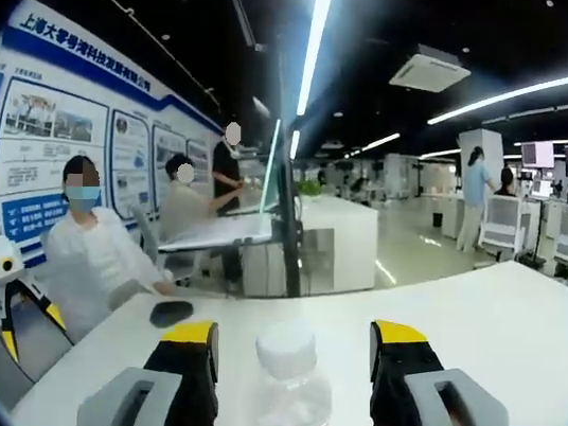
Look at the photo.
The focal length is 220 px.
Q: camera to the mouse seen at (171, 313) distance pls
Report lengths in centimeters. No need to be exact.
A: Roughly 38 cm.
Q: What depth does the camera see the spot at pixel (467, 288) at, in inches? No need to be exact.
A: Roughly 15 in.
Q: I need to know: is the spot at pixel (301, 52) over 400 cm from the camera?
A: No.
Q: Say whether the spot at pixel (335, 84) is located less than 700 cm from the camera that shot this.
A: Yes.
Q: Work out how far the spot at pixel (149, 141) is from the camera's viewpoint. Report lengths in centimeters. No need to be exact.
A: Roughly 231 cm.
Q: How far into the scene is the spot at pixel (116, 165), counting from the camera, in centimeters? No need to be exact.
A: Roughly 171 cm.
